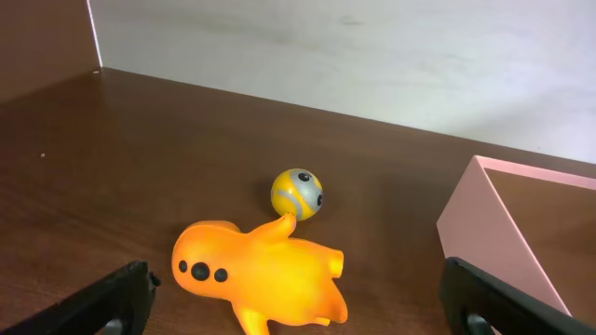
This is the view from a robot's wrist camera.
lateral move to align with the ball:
left 0.1 inches
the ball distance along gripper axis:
7.7 inches
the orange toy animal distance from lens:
8.4 inches
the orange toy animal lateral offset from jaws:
left 1.0 inches
